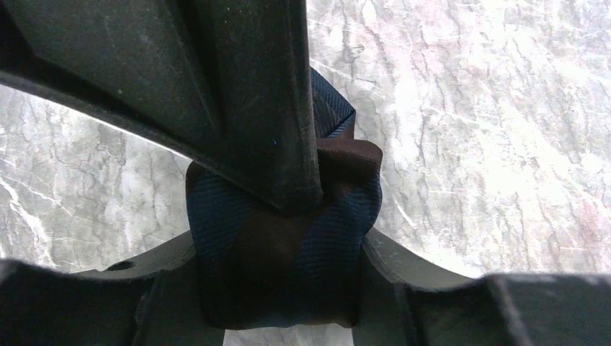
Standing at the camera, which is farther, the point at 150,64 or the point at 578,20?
the point at 578,20

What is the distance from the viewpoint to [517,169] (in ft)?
0.529

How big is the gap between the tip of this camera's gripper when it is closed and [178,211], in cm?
5.7

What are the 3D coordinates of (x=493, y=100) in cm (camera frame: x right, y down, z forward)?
(10.2, -4.0, 16.7)

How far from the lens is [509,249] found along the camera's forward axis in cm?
15.5

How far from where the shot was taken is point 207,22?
0.064 m

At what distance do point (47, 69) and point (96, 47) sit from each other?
0.011m

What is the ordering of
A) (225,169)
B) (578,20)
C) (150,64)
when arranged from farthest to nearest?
(578,20) → (225,169) → (150,64)

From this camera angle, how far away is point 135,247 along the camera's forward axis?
0.151 meters

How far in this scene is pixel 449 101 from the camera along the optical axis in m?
0.166

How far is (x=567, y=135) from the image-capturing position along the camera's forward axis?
0.165 meters

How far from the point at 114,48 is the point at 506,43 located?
19.2 centimetres

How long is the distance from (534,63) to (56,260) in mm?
269

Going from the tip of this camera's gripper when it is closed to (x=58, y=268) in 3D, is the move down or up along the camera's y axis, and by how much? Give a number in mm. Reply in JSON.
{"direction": "down", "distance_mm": 28}

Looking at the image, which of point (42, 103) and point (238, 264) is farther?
point (42, 103)

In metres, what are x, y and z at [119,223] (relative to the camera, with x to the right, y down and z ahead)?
(-0.092, 0.024, 0.153)

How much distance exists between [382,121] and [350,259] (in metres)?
0.087

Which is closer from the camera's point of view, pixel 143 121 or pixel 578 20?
pixel 143 121

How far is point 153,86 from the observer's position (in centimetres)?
7.0

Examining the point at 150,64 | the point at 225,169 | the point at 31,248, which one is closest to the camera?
the point at 150,64

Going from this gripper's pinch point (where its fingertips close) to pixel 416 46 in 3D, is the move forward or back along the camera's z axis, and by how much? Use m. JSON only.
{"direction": "forward", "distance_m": 0.021}

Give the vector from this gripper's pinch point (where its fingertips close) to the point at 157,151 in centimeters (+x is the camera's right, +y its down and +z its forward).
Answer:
(-6.9, -2.9, 0.9)

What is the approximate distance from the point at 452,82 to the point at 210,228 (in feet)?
0.480

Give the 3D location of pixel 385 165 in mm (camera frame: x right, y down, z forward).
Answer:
(42, -5, 160)

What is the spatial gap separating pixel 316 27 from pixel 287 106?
11.4 cm

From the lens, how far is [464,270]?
153mm

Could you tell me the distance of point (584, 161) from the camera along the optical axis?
0.163 meters
